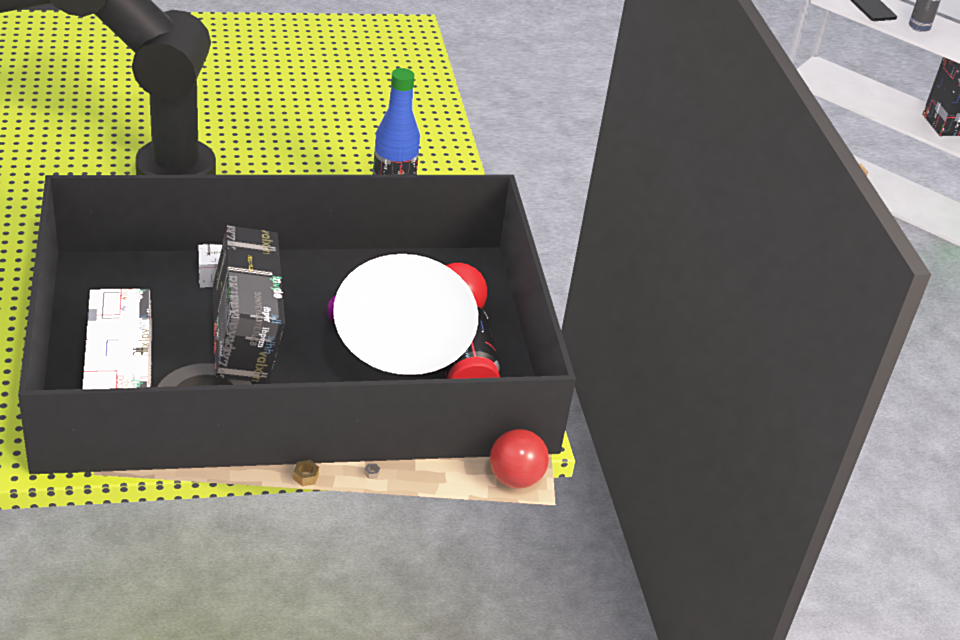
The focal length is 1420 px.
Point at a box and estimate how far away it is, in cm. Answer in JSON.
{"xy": [118, 339], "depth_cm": 163.4}
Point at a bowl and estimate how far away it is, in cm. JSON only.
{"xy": [405, 314], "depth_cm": 173.2}
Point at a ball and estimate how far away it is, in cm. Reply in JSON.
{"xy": [519, 458], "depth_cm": 157.9}
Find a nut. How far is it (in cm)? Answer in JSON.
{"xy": [306, 477], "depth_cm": 158.2}
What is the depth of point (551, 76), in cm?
387.0
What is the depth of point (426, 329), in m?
1.72
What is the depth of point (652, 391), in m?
2.44
